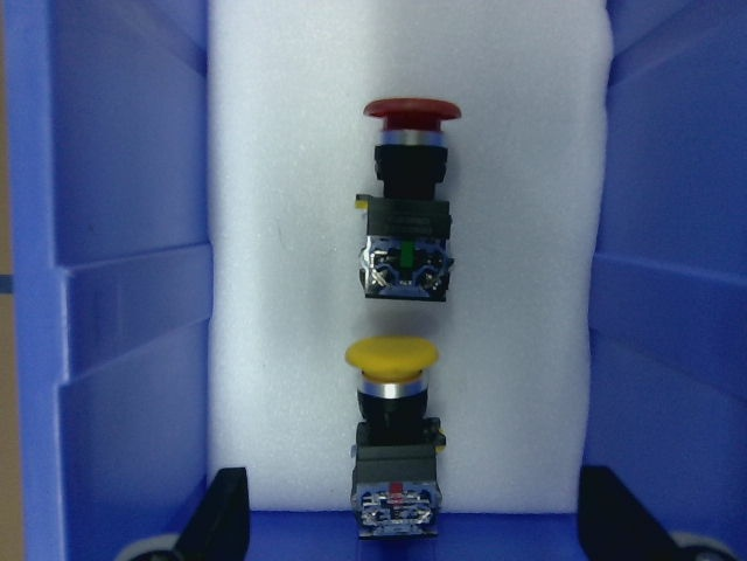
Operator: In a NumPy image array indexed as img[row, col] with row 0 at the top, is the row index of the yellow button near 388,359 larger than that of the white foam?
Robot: Yes
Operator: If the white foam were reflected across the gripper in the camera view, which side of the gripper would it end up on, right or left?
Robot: Right
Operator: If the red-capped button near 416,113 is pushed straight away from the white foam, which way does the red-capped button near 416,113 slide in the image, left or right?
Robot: Right
